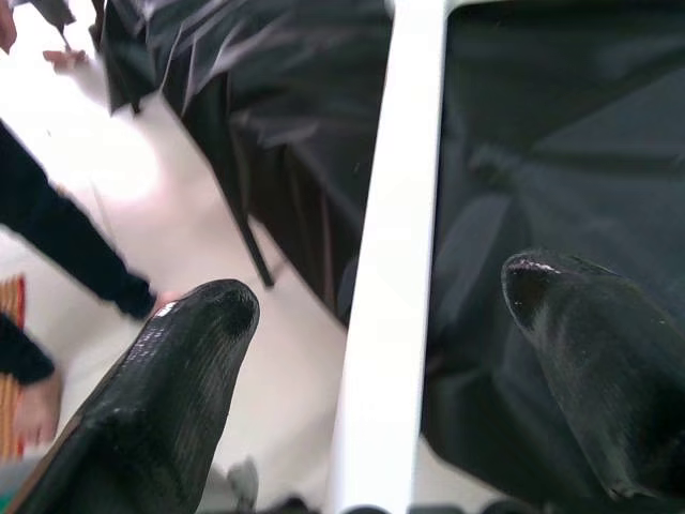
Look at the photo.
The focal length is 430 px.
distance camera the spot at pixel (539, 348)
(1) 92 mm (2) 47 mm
(1)
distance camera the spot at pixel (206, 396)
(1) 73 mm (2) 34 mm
(1)
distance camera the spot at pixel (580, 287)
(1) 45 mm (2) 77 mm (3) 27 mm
(2)
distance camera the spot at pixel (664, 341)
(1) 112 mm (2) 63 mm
(2)
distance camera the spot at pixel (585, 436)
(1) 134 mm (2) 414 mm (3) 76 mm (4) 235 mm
(3)
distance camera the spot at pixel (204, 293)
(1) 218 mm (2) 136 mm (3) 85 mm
(3)
